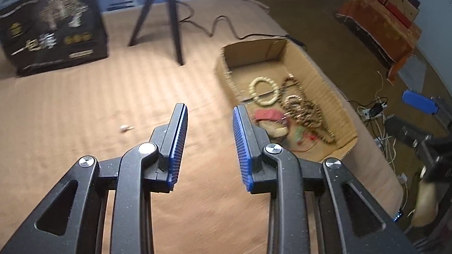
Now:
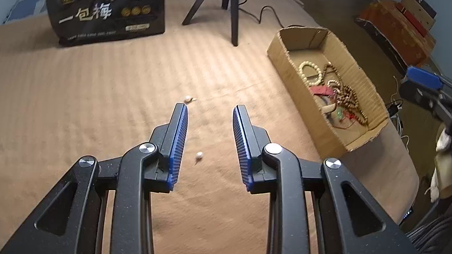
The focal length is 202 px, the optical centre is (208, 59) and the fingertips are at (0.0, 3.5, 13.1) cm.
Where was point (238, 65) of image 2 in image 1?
[180, 87]
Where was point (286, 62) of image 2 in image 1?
[227, 85]
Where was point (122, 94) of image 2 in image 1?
[67, 124]
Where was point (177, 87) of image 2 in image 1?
[115, 116]
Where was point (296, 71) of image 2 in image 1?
[235, 94]
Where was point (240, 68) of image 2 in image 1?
[181, 90]
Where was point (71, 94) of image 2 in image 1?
[27, 124]
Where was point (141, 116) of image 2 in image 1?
[82, 145]
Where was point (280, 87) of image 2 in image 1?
[226, 110]
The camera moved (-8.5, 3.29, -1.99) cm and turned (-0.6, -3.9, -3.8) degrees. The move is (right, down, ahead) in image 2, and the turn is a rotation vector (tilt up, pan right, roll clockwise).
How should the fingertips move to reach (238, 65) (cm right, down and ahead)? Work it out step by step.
Match in image 1: (180, 87)
Lens distortion: small
With the camera's turn undone = (180, 87) rotated by (0.6, 3.9, 3.8) degrees = (192, 83)
Disparity in x = 192 - 238 = -46 px
Pixels from centre = 192 - 208 = -16 px
Depth = (focal length × move right - pixels from centre × move ahead) / disparity = (202 × (-8.5) - (-16) × (-1.99)) / (-46) = (-1717 - 31.84) / (-46) = -1748.84 / (-46) = 38.0 cm
Right of the camera = (x - centre x) × depth / focal length = (238 - 208) × 38.0 / 202 = 5.6 cm
Down from the camera = (y - centre y) × depth / focal length = (65 - 59) × 38.0 / 202 = 1.1 cm
From the fingertips = (right, down, depth) - fingertips = (5.6, 1.1, 38.0) - (0.0, 3.5, 13.1) = (5.6, -2.4, 24.9) cm
If I closed now, would that point be between the fingertips? no
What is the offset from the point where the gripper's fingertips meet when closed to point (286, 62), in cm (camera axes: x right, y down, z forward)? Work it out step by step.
Match in image 1: (227, 85)
Lens distortion: too large to triangulate
Depth ≈ 33.2 cm
Right of the camera ≈ 13.5 cm
Down from the camera ≈ 0.6 cm
From the fingertips = (right, down, depth) - fingertips = (13.5, 0.6, 33.2) - (0.0, 3.5, 13.1) = (13.5, -2.9, 20.1) cm
If I closed now, would that point be between the fingertips? no
